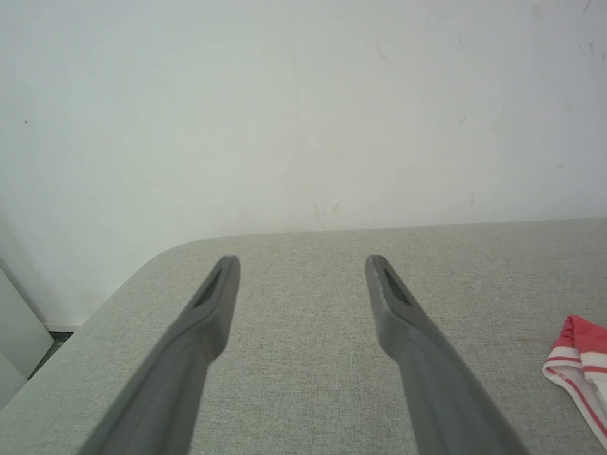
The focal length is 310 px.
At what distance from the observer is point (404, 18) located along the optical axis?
381mm

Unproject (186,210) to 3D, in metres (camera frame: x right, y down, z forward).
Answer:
(-0.220, -0.032, 0.590)

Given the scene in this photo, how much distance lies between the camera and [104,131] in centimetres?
52.7

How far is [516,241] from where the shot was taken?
33.4 centimetres

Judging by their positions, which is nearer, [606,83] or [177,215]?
[606,83]

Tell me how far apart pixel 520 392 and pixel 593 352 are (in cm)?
4.9

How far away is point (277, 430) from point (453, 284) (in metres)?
0.20

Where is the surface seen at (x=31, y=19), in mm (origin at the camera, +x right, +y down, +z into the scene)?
(-409, -313, 446)

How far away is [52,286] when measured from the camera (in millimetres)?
764

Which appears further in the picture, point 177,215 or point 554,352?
point 177,215

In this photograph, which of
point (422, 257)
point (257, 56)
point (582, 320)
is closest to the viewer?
point (582, 320)

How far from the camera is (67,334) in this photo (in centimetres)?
84.5

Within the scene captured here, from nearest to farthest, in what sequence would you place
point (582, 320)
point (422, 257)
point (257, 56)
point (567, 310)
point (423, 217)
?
point (582, 320), point (567, 310), point (422, 257), point (257, 56), point (423, 217)

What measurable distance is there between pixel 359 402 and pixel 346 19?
0.43m

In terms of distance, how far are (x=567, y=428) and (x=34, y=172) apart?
0.82m

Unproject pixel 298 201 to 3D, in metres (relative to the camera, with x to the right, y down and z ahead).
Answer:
(-0.009, -0.046, 0.545)

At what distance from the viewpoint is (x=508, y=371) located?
0.20 metres

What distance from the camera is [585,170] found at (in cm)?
44.6

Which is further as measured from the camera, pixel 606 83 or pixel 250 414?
pixel 606 83

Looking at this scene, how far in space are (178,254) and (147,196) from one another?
0.18 m

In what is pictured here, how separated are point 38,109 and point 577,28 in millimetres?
818

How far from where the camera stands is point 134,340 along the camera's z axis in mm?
302

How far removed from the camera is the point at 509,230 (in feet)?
1.17
